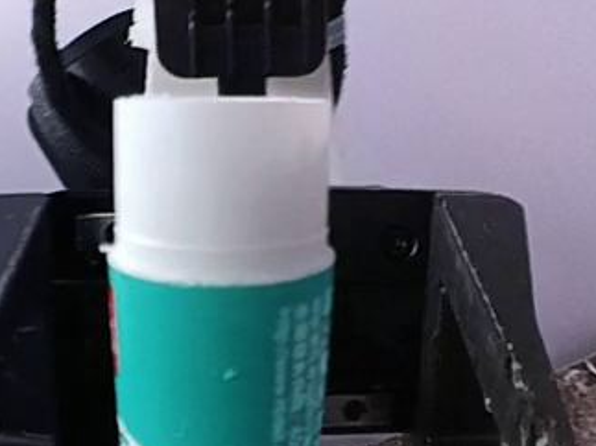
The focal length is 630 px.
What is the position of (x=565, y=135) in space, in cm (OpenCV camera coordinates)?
(26.1, -8.8, 57.9)

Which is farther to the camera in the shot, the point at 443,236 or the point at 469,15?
the point at 469,15

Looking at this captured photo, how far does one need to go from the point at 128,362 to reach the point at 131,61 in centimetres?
16.1

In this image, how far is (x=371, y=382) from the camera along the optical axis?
148 millimetres

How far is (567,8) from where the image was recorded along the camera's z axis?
54.4cm

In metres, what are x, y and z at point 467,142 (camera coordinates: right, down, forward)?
(0.158, -0.075, 0.575)

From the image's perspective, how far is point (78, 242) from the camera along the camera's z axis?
0.470 feet

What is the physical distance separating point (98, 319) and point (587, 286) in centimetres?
60.2

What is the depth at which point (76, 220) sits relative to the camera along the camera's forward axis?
14.2cm

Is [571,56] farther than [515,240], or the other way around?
[571,56]

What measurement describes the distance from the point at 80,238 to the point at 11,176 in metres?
0.471

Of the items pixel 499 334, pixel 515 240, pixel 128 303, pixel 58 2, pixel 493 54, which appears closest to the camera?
pixel 128 303

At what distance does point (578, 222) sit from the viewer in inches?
23.77

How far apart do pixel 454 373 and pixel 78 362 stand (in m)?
0.084

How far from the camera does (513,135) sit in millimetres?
576

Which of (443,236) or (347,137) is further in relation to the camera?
(347,137)

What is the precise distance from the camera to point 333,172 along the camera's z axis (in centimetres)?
57.4

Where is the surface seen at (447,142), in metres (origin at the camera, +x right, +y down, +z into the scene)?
(0.139, -0.075, 0.574)

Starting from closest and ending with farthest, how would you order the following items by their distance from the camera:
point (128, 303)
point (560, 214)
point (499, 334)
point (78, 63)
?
point (128, 303) < point (499, 334) < point (78, 63) < point (560, 214)

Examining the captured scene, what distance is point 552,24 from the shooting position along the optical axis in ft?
1.797

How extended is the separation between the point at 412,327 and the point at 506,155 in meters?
0.478

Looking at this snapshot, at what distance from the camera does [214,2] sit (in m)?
0.122

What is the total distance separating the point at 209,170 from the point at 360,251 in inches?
3.34
